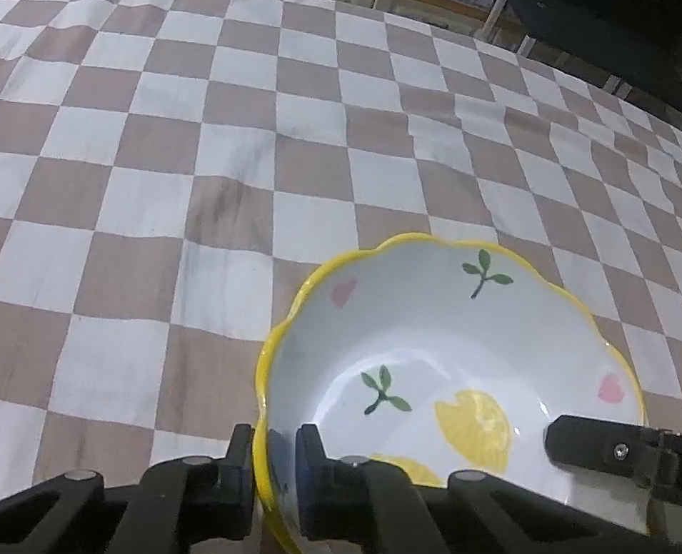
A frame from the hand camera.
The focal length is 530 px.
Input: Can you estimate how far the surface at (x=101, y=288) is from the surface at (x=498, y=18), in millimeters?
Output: Approximately 1938 millimeters.
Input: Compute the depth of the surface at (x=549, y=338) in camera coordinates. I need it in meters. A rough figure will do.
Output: 0.20 meters or so.
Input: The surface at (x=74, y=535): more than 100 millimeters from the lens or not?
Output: Nope.
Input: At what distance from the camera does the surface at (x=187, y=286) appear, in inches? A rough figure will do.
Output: The surface at (x=187, y=286) sits about 8 inches away.
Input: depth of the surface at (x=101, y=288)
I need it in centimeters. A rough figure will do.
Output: Somewhere near 19 centimeters.
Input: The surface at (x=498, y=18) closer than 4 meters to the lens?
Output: Yep.
